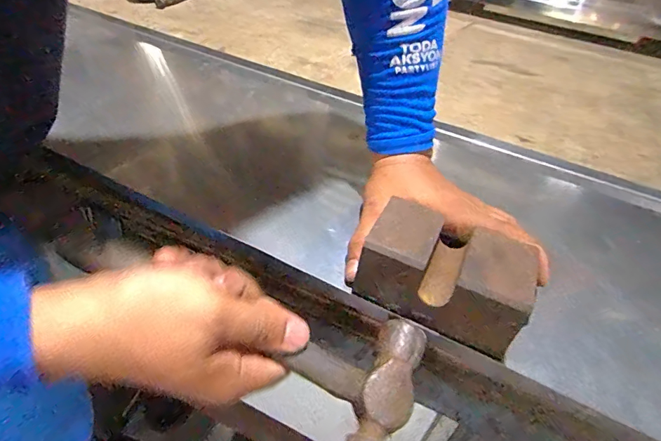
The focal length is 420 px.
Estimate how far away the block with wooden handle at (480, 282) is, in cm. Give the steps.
Edges: (366, 236), (531, 312)
Actual size ~ 12.6 cm
Size in the image = sqrt((531 - 366)**2 + (312 - 236)**2) = 182 px
Distance from the camera = focal length * actual size / size in the image = 420 * 12.6 / 182 = 29.1 cm
